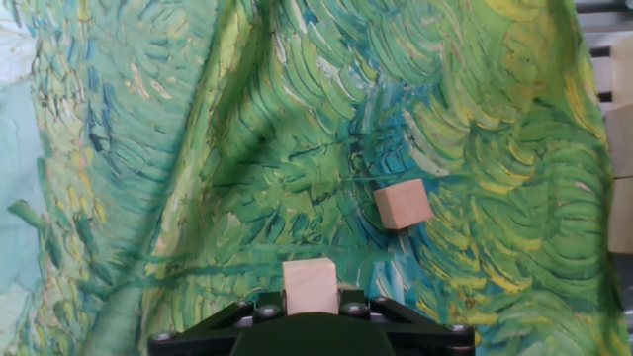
(1) What depth does the camera see the surface at (123, 296) at in cm? Round it. Answer in JSON.
Solution: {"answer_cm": 30}
(2) What depth does the camera see the surface at (315, 41) at in cm? Round it. Answer in JSON.
Solution: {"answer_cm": 35}
(3) What depth does the camera see the surface at (521, 324) at in cm? Round it. Answer in JSON.
Solution: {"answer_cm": 36}
(4) What depth does the camera see the surface at (596, 46) at in cm? Round it. Answer in JSON.
Solution: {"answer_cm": 39}
(5) What depth does the camera see the surface at (7, 314) at in cm? Round it. Answer in JSON.
Solution: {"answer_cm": 30}
(6) What depth does the camera see the surface at (530, 113) at in cm? Round it. Answer in JSON.
Solution: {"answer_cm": 38}
